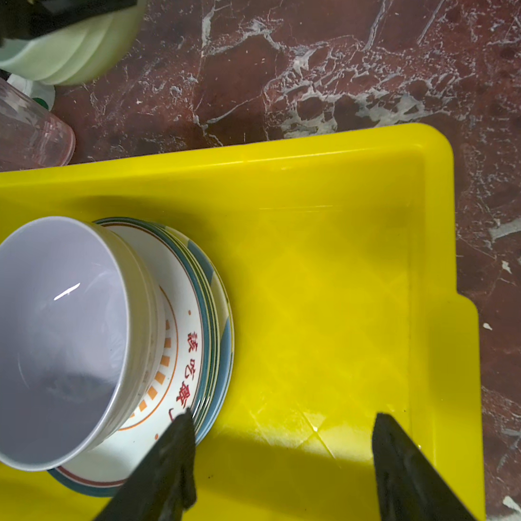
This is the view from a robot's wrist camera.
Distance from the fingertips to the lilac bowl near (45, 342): 25.4cm.
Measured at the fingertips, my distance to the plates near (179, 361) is 17.7cm.
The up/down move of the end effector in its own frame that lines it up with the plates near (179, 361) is 10.0cm down.
